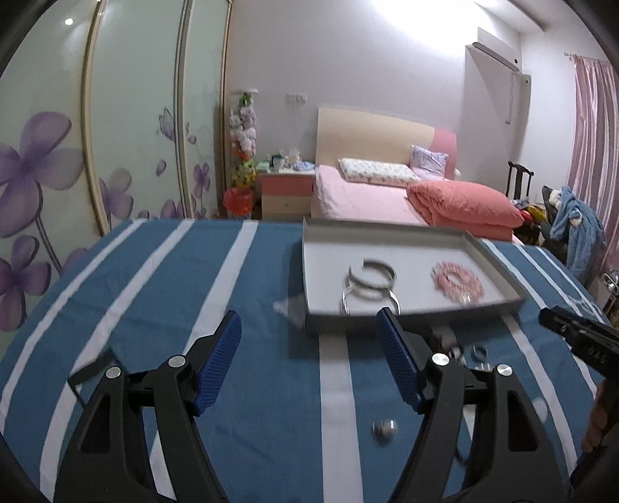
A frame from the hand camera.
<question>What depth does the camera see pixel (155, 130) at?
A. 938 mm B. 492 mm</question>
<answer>A</answer>
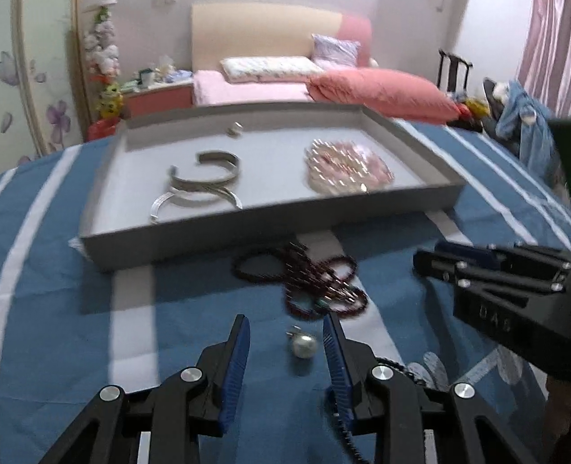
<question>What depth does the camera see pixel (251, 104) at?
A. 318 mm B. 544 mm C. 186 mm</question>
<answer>A</answer>
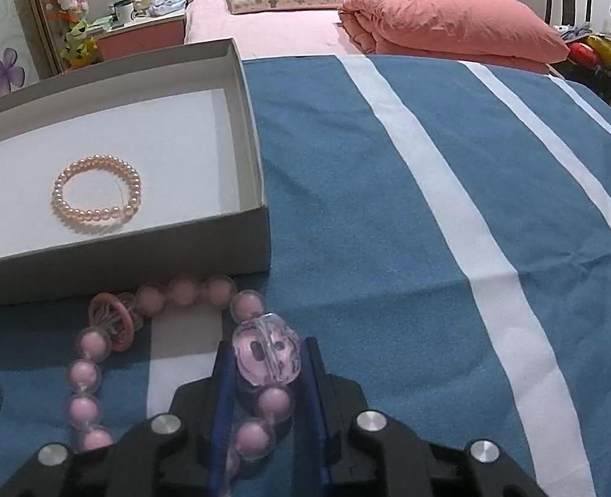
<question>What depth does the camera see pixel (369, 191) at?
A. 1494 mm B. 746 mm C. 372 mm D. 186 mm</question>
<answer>D</answer>
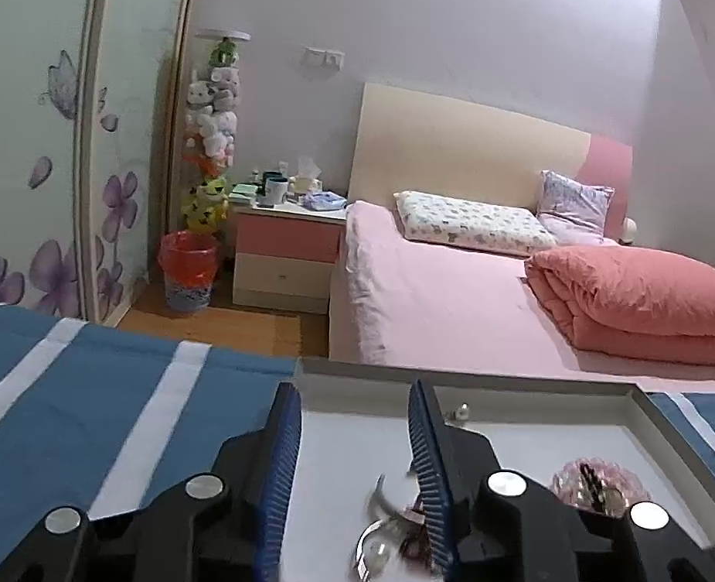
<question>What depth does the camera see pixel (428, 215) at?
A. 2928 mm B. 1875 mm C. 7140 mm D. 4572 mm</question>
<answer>B</answer>
